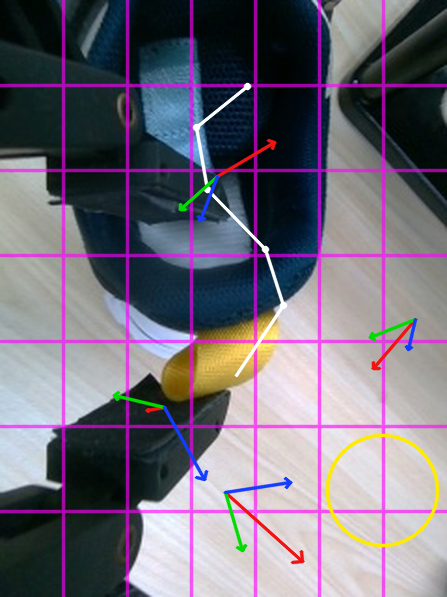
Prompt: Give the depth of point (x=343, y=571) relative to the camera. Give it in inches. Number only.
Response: 9.0

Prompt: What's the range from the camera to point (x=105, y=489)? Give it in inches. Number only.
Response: 3.0

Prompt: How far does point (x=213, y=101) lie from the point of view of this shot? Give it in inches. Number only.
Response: 4.9

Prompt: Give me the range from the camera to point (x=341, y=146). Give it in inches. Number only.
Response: 7.5

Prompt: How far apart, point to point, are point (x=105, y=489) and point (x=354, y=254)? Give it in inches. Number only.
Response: 6.4

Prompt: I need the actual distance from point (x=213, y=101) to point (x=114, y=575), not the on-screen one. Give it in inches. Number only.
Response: 4.8

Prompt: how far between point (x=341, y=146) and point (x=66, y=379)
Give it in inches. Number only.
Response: 6.7

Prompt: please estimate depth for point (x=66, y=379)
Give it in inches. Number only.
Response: 7.3

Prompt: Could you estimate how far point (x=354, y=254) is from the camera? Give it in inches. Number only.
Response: 7.9

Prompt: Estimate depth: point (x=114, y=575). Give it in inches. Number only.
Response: 2.7

